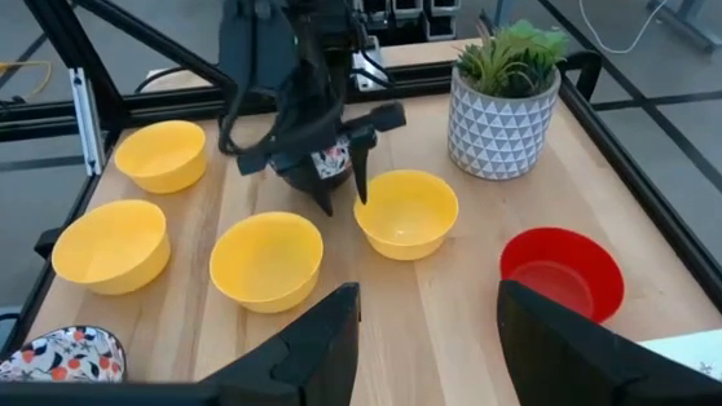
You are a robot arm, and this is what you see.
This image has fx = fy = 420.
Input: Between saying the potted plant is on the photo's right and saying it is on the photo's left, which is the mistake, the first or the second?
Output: the second
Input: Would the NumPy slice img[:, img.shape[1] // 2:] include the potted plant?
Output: yes
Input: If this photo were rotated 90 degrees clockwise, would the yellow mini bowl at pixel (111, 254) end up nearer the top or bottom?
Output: top
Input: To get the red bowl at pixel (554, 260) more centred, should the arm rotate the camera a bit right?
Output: yes
